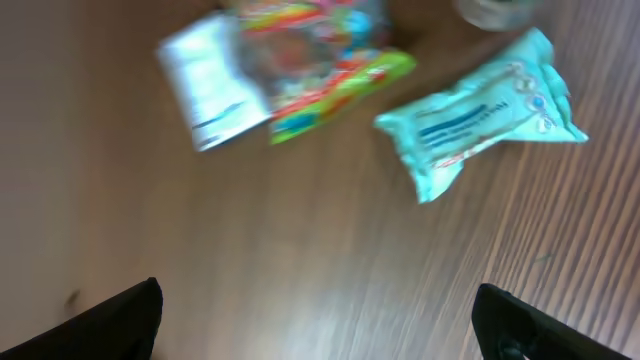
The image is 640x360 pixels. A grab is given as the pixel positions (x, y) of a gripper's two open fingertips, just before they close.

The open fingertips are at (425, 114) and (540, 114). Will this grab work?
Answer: No

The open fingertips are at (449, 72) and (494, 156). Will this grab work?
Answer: Yes

